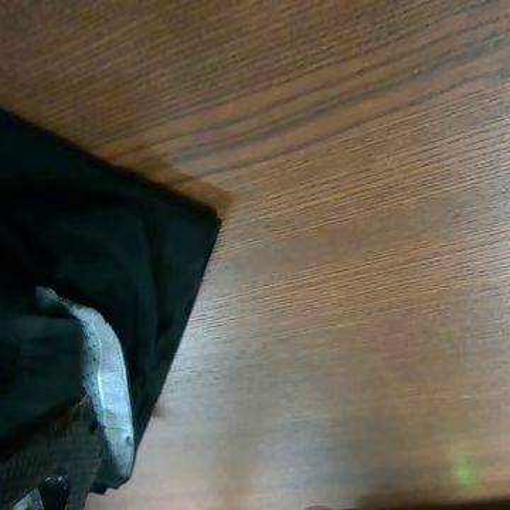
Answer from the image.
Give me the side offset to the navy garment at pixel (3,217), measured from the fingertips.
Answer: Left by 16.2 centimetres.
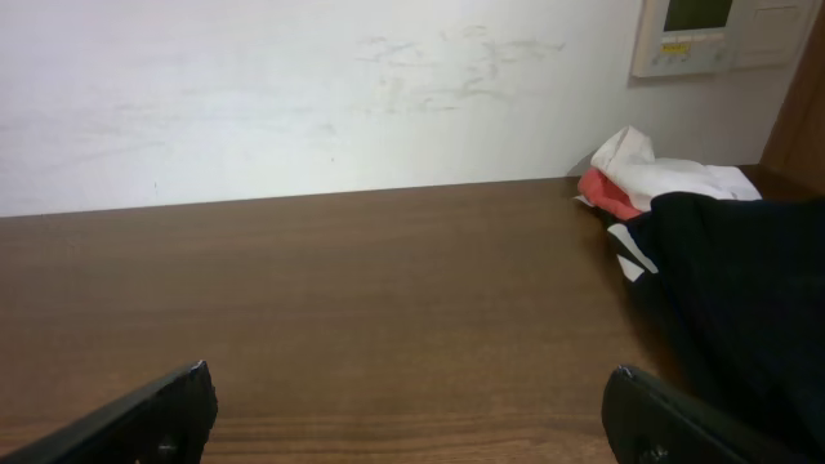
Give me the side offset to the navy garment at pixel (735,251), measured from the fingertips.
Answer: Right by 27.5 centimetres.
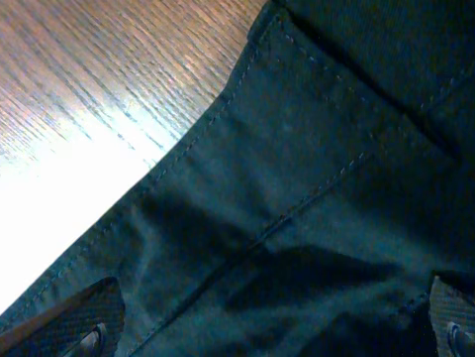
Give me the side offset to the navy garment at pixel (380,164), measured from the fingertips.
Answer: Right by 3.3 centimetres.
